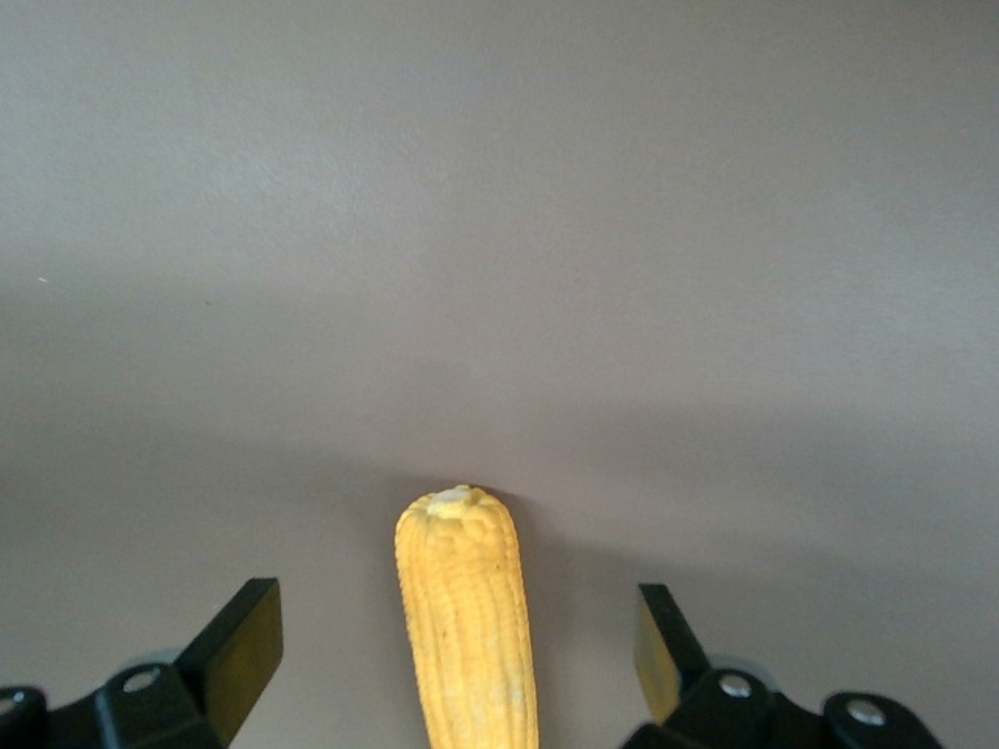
Relative to the jaws, the side-to-side position of the corn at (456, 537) is 7 mm left.
In the gripper's forward direction, the gap from the tips to the corn measures 70 mm.
